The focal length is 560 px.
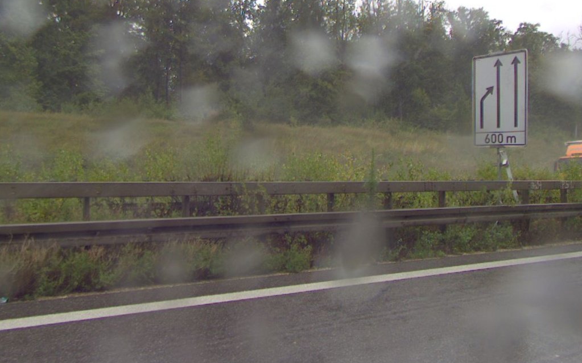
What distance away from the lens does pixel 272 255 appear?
782cm

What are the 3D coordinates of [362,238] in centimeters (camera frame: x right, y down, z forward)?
(108, 85, 889)

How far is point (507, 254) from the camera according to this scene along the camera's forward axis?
9.50m

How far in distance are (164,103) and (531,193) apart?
146 feet

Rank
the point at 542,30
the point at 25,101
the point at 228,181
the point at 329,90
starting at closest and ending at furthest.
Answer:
the point at 228,181, the point at 542,30, the point at 25,101, the point at 329,90

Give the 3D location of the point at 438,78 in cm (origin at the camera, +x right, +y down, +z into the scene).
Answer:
(336, -232, 1342)

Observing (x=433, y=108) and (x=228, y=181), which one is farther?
(x=433, y=108)

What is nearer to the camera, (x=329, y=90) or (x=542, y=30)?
(x=542, y=30)

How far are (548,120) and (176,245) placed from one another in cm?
911

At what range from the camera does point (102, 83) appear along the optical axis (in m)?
52.5

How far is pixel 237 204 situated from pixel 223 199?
31cm

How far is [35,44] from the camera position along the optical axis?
46846mm

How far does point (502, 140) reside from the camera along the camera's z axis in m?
13.0

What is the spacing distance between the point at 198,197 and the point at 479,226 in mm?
5846

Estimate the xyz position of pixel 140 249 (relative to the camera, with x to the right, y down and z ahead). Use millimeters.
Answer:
(-1823, 786, 6623)

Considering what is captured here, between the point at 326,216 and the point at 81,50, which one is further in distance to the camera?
the point at 81,50

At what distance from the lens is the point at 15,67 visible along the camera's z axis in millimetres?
42579

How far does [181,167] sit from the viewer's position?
796 cm

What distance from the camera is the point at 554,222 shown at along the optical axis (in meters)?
12.8

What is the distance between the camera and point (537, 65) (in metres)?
12.6

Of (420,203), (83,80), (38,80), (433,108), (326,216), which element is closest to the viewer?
(326,216)

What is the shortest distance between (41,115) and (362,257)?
3208 centimetres

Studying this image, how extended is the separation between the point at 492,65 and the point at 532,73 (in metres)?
0.82
